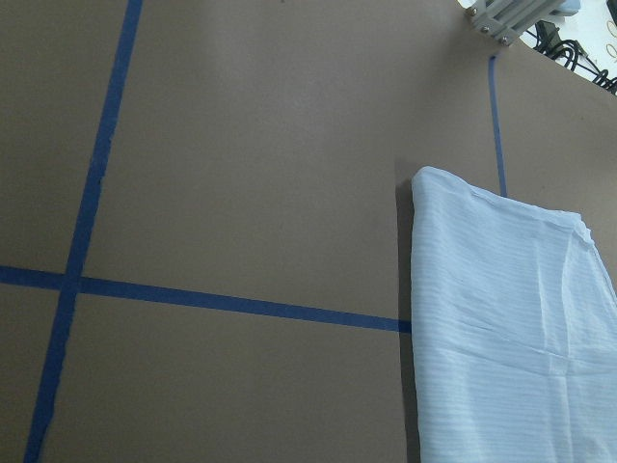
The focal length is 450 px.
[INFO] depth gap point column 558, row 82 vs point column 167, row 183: 12.2 inches
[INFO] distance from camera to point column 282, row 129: 14.7 inches
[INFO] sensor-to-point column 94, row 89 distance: 12.1 inches
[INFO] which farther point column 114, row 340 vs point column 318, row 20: point column 318, row 20
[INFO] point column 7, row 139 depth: 10.7 inches
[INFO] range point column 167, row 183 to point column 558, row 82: 22.5 inches
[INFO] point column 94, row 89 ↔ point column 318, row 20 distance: 8.8 inches
